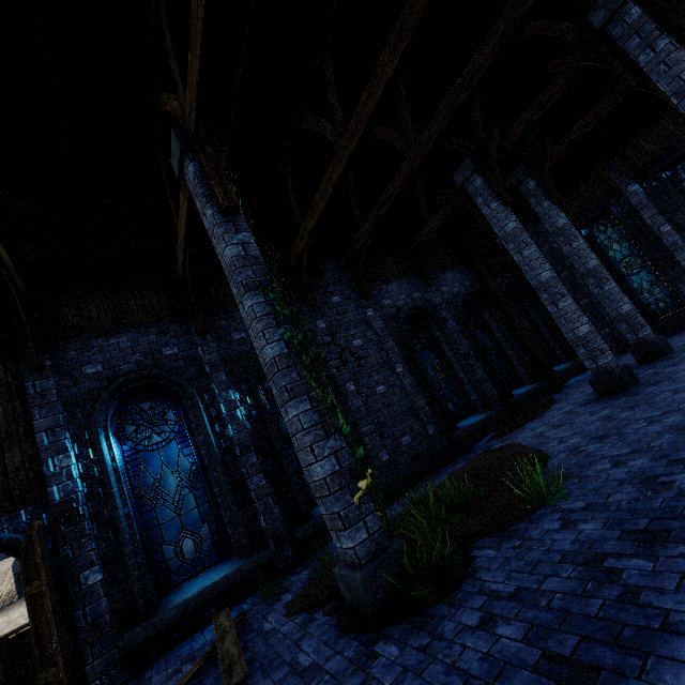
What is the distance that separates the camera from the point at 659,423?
16.8ft

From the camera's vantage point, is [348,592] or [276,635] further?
[276,635]

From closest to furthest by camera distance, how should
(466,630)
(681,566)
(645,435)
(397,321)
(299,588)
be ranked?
(681,566), (466,630), (645,435), (299,588), (397,321)

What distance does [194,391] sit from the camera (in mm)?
7441

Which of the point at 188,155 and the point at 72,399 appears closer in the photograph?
the point at 188,155

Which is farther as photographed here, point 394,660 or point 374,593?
point 374,593

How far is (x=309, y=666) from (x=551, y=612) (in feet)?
7.66

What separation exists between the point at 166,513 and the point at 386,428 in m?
5.31

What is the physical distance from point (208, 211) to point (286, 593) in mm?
6131

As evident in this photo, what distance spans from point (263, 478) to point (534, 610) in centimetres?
559

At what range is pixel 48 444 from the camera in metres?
5.96

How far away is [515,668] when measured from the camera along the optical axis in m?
2.25

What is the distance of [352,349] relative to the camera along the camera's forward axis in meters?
9.77

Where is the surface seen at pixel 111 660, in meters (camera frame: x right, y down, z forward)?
(-3.49, 4.81, 5.18)

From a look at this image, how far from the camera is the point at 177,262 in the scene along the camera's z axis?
7.85 meters

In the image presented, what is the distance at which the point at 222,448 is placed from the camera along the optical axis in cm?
718

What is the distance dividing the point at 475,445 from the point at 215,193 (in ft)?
30.2

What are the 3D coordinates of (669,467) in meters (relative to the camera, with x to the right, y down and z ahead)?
(3.60, 1.37, 3.78)

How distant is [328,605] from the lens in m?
4.45

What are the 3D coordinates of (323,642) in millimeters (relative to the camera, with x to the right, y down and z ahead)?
(-199, 3183, 3631)

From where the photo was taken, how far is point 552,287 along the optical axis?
876 cm

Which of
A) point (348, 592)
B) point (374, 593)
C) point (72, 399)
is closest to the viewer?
point (374, 593)

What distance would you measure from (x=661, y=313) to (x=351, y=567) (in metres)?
16.2
